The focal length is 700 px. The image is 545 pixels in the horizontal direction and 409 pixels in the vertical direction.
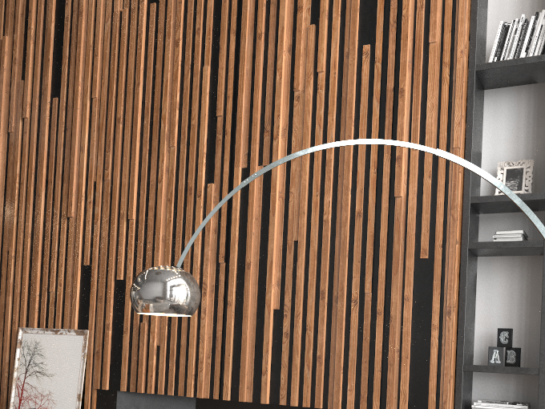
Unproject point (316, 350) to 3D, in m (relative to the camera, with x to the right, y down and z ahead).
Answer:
(0.29, 0.93, 4.47)

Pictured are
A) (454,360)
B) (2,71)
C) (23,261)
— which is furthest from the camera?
(2,71)

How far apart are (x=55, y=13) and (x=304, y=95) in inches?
97.4

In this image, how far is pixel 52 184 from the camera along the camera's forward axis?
5.73 m

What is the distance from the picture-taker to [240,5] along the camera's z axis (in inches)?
208

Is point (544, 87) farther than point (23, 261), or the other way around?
point (23, 261)

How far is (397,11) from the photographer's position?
15.5 feet

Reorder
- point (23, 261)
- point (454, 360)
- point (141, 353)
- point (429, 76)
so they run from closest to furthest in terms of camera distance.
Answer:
1. point (454, 360)
2. point (429, 76)
3. point (141, 353)
4. point (23, 261)

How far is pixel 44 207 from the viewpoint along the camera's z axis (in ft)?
18.8

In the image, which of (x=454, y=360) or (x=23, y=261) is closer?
(x=454, y=360)

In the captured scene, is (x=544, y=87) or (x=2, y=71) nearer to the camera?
(x=544, y=87)

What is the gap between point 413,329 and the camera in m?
4.24

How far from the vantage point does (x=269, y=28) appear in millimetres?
5108

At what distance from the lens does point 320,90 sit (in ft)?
15.8

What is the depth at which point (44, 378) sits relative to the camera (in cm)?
531

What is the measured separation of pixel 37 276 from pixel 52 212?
527mm

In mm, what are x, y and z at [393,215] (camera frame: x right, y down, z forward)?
(750, 74, 4449)

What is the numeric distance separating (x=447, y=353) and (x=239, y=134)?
2.07m

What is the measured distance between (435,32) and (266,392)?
8.09 ft

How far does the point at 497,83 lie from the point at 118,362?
325 cm

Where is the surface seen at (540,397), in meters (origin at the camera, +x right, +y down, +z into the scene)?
(1.54, 1.10, 3.98)

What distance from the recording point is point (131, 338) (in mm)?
5116

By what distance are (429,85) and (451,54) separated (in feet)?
0.71
